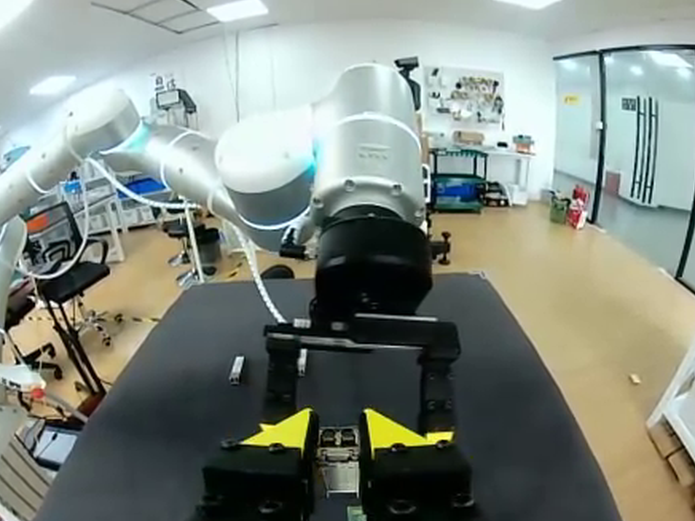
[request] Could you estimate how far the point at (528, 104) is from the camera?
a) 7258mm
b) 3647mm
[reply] b) 3647mm
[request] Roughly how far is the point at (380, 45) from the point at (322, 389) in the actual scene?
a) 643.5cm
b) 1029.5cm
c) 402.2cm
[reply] c) 402.2cm
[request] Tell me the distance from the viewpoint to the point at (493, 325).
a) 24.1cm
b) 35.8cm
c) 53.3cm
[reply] c) 53.3cm
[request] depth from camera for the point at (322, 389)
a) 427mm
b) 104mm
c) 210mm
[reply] a) 427mm
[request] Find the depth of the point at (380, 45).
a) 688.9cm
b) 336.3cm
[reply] b) 336.3cm
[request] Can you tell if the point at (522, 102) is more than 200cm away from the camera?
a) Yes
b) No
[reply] a) Yes
